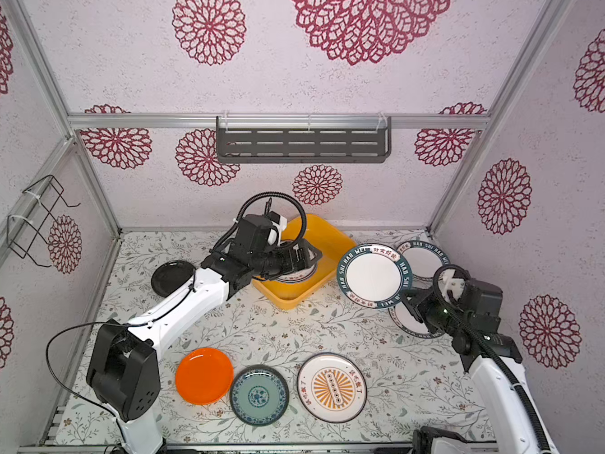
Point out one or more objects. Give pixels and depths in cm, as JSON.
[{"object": "sunburst plate", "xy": [330, 387], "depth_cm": 87.0}, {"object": "teal patterned plate", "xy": [259, 394], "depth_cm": 85.9}, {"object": "orange plate", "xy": [203, 376], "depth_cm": 87.5}]
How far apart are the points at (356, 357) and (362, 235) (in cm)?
48.6
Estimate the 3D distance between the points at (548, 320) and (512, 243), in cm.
22.0
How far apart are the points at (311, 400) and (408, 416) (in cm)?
24.2
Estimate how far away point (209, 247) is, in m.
1.194
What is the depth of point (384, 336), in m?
0.971
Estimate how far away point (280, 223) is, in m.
0.770
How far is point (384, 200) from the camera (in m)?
1.208
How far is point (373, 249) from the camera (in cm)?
87.5
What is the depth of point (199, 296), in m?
0.552
